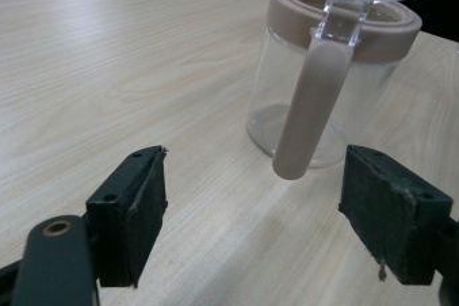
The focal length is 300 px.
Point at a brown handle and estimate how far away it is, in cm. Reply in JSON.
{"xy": [329, 53], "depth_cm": 11.4}
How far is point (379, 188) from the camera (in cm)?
7.9
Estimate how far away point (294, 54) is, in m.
0.151
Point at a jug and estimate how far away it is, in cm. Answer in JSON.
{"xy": [341, 30], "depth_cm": 11.6}
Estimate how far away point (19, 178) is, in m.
0.155
